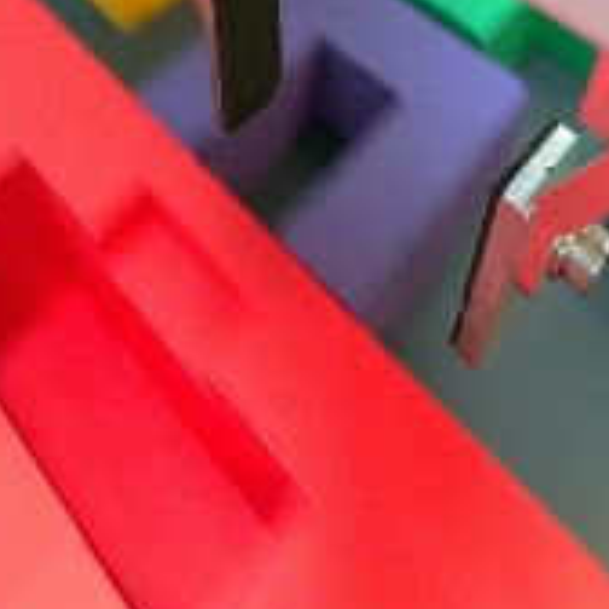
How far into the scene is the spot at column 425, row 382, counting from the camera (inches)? 7 inches
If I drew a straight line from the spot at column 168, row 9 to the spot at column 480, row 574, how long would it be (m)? 0.24 meters
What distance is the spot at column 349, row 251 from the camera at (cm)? 17 centimeters
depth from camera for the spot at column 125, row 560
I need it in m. 0.15 meters
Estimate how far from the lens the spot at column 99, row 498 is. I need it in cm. 16 centimeters
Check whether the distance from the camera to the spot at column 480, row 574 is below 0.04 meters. No
